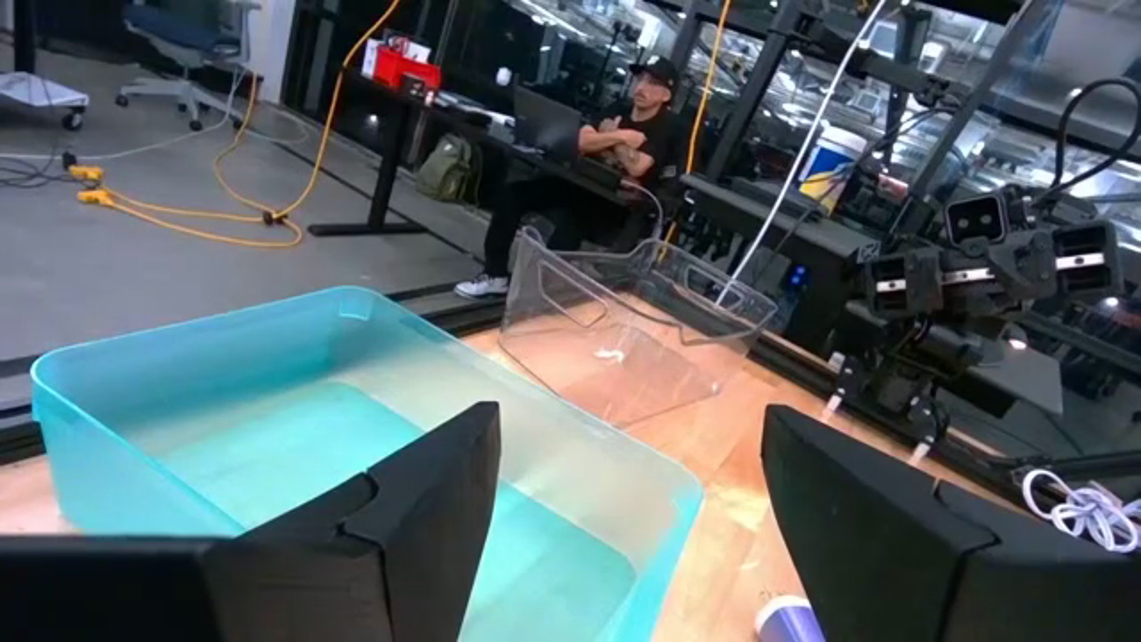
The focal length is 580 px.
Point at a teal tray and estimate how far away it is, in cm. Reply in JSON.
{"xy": [339, 444], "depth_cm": 33.9}
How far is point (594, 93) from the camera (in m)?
3.554
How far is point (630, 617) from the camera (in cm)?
28.6
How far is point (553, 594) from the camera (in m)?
0.300
